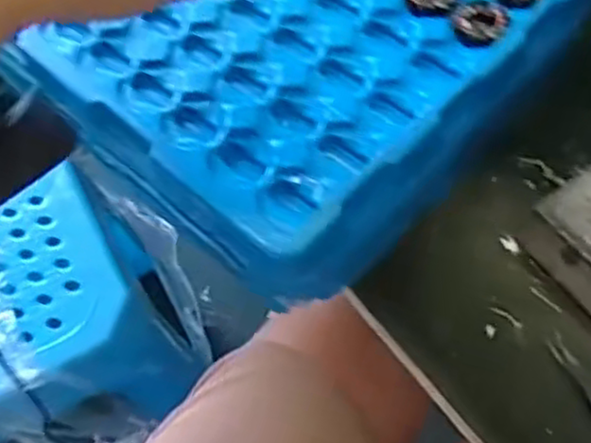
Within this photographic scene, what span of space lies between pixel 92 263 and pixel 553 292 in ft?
1.713

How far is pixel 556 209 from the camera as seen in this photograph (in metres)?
0.364

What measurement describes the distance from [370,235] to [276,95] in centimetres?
9.7

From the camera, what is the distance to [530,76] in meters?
0.420

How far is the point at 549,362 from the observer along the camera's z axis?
0.373 meters

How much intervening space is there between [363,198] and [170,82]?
14.3cm

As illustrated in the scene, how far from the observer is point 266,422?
0.483 metres

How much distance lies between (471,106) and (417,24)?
0.220ft

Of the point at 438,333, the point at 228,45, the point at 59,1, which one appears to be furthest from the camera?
the point at 228,45

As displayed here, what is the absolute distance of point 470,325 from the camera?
389 millimetres

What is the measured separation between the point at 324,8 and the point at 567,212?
18.9cm

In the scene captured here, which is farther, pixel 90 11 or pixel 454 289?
pixel 454 289

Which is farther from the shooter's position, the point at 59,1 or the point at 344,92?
the point at 344,92

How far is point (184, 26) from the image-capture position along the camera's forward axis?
439 millimetres

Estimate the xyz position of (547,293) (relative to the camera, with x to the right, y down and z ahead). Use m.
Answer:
(0.141, 0.040, 0.393)

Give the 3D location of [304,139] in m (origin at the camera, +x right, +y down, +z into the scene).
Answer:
(0.005, -0.045, 0.389)

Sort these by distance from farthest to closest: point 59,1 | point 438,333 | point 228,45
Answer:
1. point 228,45
2. point 438,333
3. point 59,1

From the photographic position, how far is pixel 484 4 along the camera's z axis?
1.388 feet

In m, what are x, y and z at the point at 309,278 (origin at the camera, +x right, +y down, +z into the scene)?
(0.007, 0.029, 0.357)

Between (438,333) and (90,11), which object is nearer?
(90,11)

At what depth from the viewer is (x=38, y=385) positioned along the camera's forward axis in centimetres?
69.9

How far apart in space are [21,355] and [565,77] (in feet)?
1.878

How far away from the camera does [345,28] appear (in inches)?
16.73
